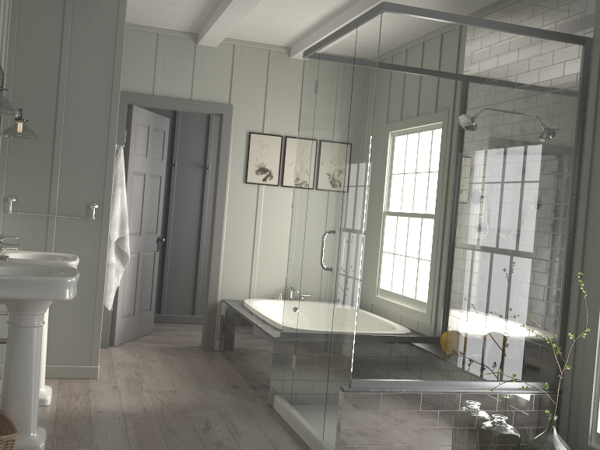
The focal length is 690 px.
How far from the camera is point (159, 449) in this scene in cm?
358

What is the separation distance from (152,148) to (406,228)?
3502 millimetres

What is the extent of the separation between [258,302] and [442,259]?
270 centimetres

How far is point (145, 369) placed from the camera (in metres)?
5.22

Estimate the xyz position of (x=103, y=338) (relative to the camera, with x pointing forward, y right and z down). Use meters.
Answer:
(5.81, -1.68, 0.97)

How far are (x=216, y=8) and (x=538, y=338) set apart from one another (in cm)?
326

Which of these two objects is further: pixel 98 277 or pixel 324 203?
pixel 98 277

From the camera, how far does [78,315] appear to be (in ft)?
15.7

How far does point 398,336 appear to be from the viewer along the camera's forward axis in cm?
349

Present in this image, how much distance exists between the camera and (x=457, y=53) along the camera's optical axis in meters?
3.52

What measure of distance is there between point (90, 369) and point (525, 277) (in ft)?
9.79

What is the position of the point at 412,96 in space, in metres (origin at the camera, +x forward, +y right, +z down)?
(3.45, 0.56, -0.64)

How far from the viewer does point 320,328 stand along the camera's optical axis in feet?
12.7

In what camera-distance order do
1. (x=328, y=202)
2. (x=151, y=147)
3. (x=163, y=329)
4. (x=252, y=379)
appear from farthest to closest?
(x=163, y=329), (x=151, y=147), (x=252, y=379), (x=328, y=202)

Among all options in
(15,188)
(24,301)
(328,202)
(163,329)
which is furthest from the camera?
(163,329)

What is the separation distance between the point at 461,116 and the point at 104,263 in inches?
105

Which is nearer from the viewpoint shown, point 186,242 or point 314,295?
point 314,295

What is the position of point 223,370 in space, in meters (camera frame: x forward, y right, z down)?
(5.43, -0.61, 1.15)

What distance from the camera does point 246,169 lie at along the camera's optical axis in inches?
242

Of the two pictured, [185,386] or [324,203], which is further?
[185,386]

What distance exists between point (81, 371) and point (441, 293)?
267 cm

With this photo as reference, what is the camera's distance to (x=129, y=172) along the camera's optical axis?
5895mm

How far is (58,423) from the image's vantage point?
12.5ft
